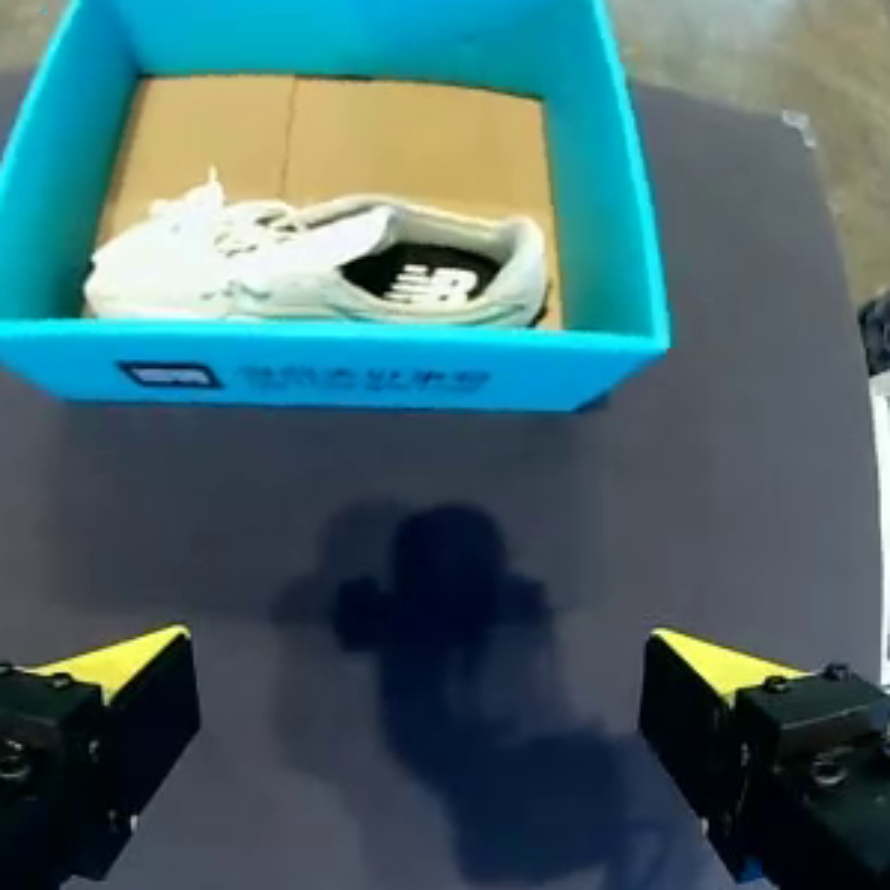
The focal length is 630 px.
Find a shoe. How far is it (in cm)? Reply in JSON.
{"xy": [233, 239], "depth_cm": 34.1}
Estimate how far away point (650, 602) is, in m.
0.414
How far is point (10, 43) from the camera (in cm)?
133.4
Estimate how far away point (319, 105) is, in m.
0.463
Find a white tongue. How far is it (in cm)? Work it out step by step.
Pixel: (343, 239)
Endpoints: (261, 270), (390, 225)
Size in pixels = sqrt((390 - 261)^2 + (270 - 225)^2) = 137 px
Actual size ≈ 7.2 cm
Depth = focal length * actual size / size in pixels = 630 * 7.2 / 137 = 33.1 cm
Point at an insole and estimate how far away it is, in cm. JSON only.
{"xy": [412, 275], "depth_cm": 39.1}
